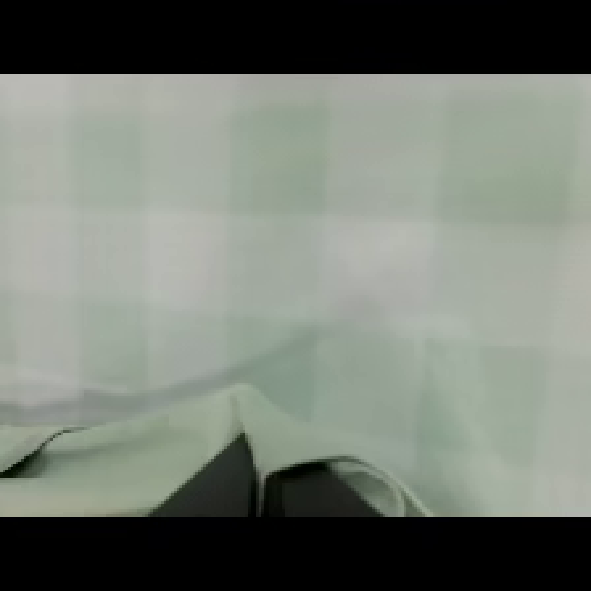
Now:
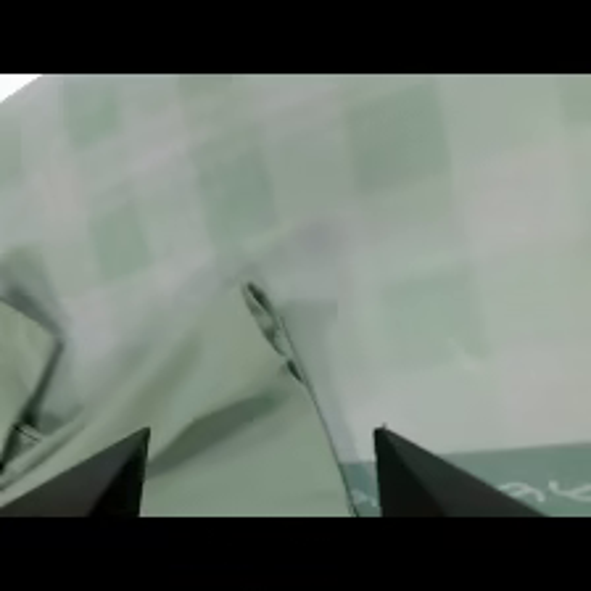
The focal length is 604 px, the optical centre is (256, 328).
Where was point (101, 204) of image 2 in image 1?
[234, 109]
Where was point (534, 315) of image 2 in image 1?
out of view
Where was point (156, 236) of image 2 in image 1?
[311, 184]
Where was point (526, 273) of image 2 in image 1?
out of view
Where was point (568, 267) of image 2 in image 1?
out of view
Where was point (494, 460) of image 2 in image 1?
out of view
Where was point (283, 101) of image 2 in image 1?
out of view
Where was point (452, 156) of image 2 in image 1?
out of view
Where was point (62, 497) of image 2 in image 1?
on the gripper
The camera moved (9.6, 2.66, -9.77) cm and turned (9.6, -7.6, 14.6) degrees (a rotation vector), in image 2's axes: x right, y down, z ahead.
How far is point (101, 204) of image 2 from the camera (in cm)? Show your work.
In image 1: (234, 109)
Lens distortion: small
With the camera's turn undone = (234, 109) rotated by (-9.6, 7.6, -14.6) degrees = (273, 219)
Shift in x = 273 − 101 = 172 px
Pixels from centre = 273 − 256 = 17 px
Depth = (focal length × move right − pixels from centre × move ahead) ÷ shift = (604 × 9.6 − 17 × (-9.77)) ÷ 172 = (5798.4 − (-166.09)) ÷ 172 = 5964.49 ÷ 172 = 34.7 cm
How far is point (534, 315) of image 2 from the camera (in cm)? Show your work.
In image 1: out of view, so can't triangulate
Depth by eye ≈ 23.8 cm
